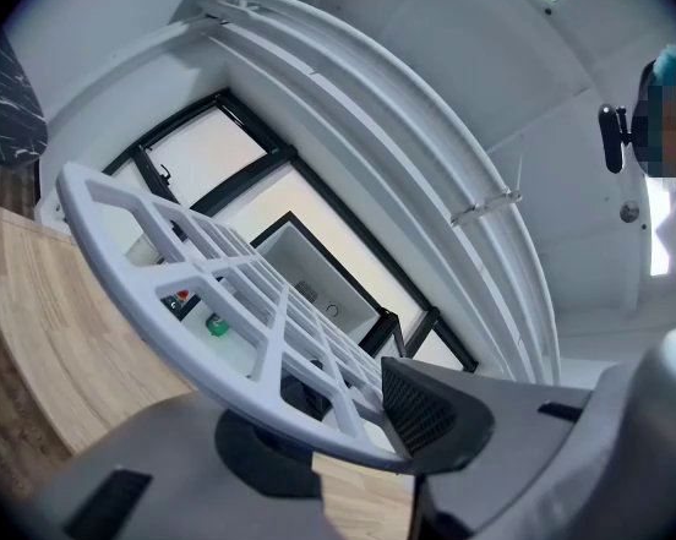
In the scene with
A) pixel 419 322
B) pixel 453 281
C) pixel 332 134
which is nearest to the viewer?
pixel 332 134

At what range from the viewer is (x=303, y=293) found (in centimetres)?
66.6

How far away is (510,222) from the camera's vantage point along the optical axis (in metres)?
0.683

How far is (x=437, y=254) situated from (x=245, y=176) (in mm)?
1348

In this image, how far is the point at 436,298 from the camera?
1.279 m

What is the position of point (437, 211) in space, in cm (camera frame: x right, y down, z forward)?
(61.3, -36.2, 101.1)

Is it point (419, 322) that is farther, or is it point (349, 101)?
point (419, 322)

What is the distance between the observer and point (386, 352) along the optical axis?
19.95 inches

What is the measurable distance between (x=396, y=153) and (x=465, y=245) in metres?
0.728

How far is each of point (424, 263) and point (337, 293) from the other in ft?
2.452

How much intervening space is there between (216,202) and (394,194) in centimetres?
109.4

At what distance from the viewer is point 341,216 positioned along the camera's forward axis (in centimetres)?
128.7

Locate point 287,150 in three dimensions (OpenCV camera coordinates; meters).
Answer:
(-0.365, -0.839, 1.133)

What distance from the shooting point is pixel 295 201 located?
3.946 ft

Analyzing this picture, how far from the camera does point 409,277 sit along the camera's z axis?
1354 millimetres

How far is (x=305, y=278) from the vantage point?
674 mm

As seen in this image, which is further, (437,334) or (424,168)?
(437,334)
